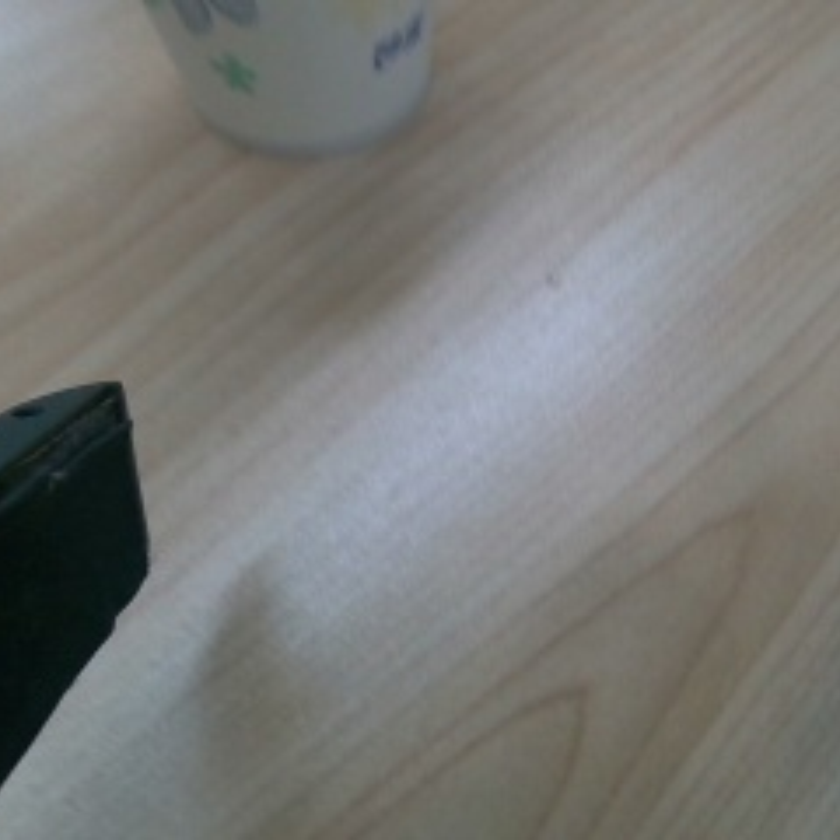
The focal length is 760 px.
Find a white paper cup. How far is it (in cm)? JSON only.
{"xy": [302, 68], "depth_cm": 13.6}
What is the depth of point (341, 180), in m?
0.153
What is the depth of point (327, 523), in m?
0.121
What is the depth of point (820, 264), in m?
0.144
